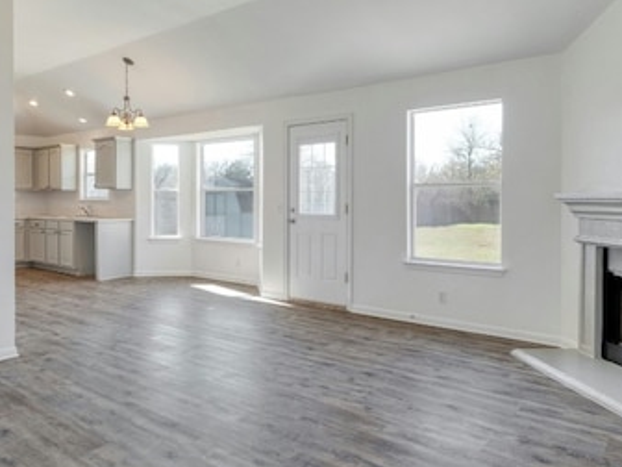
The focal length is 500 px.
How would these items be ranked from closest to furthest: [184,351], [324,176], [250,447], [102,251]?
1. [250,447]
2. [184,351]
3. [324,176]
4. [102,251]

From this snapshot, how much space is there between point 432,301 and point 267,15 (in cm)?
322

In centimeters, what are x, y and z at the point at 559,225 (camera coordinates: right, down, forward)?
(212, -9, 454)

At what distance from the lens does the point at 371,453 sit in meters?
2.57

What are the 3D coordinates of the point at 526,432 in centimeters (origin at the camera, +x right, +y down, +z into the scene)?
(114, 106, 288)

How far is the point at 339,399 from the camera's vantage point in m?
3.23

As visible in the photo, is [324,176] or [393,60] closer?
[393,60]

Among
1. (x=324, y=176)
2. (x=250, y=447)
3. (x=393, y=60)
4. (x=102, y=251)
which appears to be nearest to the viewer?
(x=250, y=447)

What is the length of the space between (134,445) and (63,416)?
600 millimetres

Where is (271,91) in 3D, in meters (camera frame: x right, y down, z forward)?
(-0.51, -1.75, 5.98)

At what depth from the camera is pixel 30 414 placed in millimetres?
2811

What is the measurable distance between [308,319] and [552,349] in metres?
2.22

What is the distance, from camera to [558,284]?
180 inches

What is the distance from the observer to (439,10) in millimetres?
4036

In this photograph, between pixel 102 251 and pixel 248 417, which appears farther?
pixel 102 251

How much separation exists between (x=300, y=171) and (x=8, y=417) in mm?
4138

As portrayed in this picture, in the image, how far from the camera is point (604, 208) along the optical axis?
3675 millimetres

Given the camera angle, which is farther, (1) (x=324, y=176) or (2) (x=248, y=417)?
(1) (x=324, y=176)

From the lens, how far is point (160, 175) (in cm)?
796

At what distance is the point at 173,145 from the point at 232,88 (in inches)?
91.0

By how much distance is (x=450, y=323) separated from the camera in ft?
16.8

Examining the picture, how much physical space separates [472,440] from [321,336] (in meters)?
2.07

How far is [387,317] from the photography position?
216 inches
